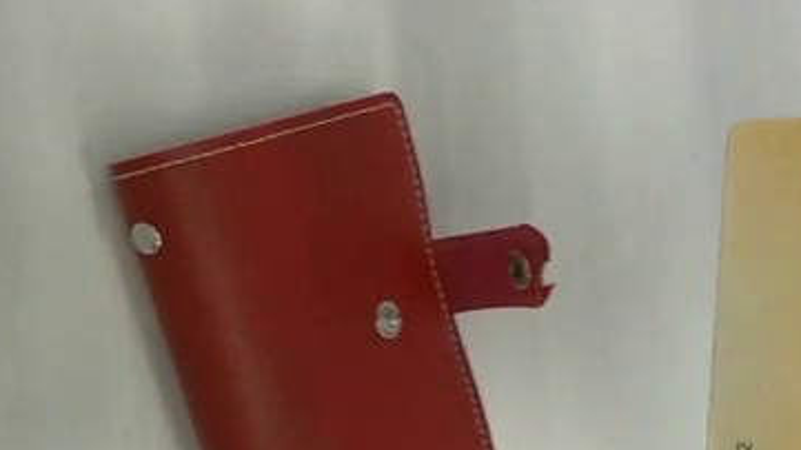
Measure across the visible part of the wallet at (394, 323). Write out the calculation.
Real size ≈ 9.1 cm
Opposite edges: (184, 393), (544, 274)
Size in pixels = √((544 − 184)² + (393 − 274)²) = 379 px
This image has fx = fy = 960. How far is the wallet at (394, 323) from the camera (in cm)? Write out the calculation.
Depth = focal length × real size ÷ size in pixels = 960 × 9.1 ÷ 379 = 23.1 cm
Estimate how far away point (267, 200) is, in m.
0.207
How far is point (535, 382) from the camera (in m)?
0.299
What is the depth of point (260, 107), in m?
0.226
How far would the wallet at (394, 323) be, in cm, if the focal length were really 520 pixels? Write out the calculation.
Depth = focal length × real size ÷ size in pixels = 520 × 9.1 ÷ 379 = 12.5 cm
